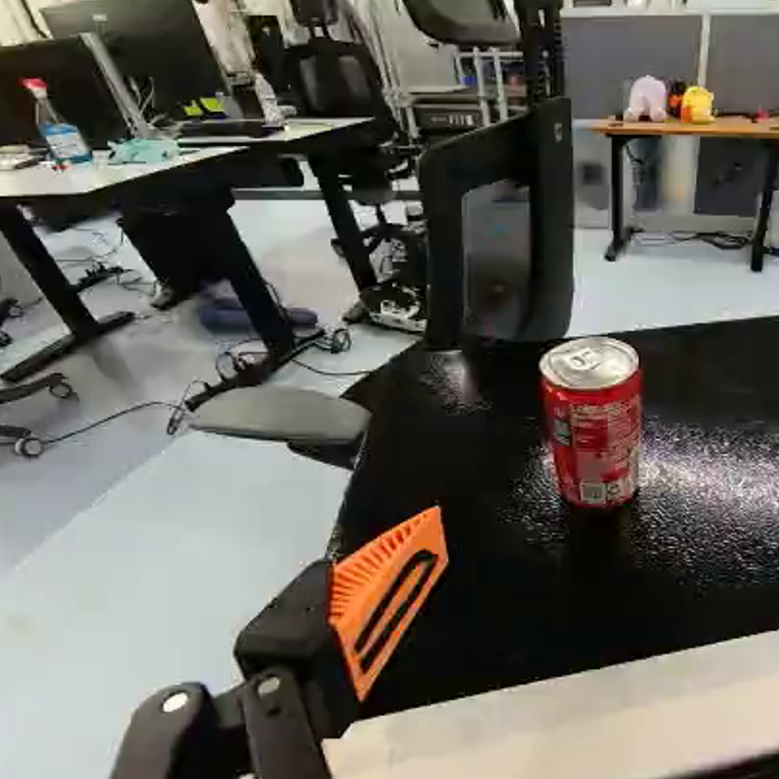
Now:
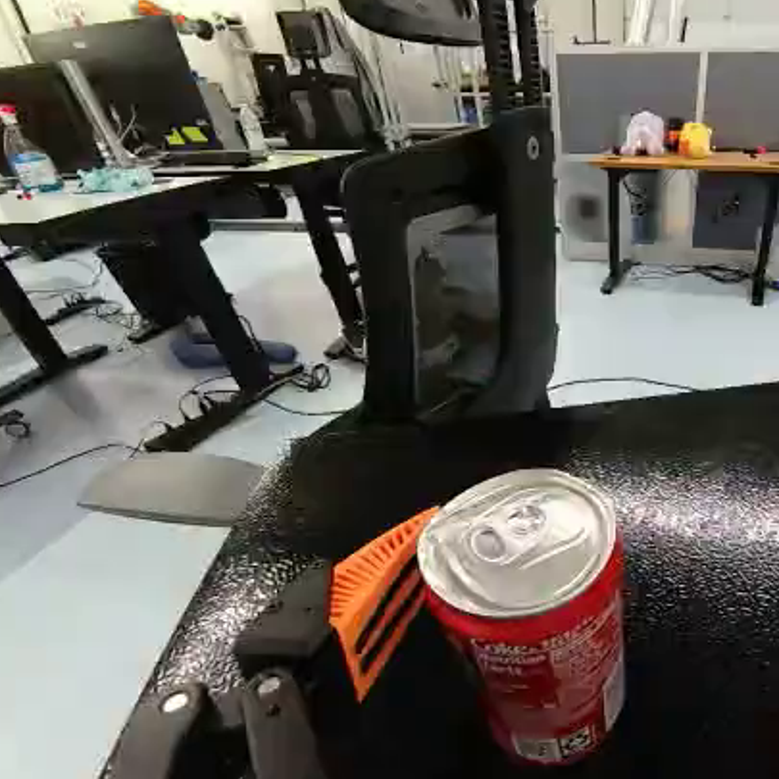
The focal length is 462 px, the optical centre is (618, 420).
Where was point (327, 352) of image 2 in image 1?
[345, 318]
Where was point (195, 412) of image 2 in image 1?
[230, 372]
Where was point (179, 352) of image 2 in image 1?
[205, 318]
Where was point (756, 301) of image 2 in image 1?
[756, 266]
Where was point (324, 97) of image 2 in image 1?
[332, 65]
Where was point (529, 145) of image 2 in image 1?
[556, 128]
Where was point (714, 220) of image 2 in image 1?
[716, 186]
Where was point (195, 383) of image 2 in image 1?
[227, 346]
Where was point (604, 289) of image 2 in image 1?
[608, 256]
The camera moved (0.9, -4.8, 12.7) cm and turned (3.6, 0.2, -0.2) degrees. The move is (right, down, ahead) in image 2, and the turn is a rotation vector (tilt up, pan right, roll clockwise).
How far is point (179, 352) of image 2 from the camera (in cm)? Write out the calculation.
In image 1: (205, 318)
Lens distortion: small
Without the rotation = (205, 318) rotated by (-3.6, -0.2, 0.2) degrees = (207, 346)
Disparity in x = 207 - 179 = 28 px
Pixels from centre = 207 - 618 = -411 px
Depth = (focal length * move right - pixels from centre * move ahead) / disparity = (462 * 0.9 - (-411) * 12.7) / 28 = (415.8 - (-5219.7)) / 28 = 5635.5 / 28 = 201.3 cm
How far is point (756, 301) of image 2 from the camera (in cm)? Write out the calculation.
In image 1: (756, 266)
Lens distortion: small
Without the rotation = (756, 266) rotated by (-3.6, -0.2, 0.2) degrees = (752, 298)
Disparity in x = 752 - 756 = -4 px, too small to triangulate
Estimated depth ≈ 269.1 cm
